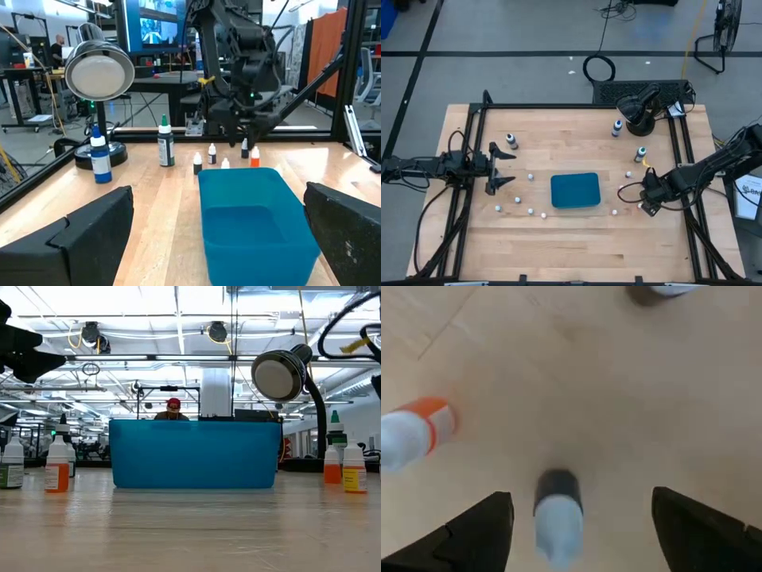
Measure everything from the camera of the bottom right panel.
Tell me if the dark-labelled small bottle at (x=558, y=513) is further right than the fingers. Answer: No
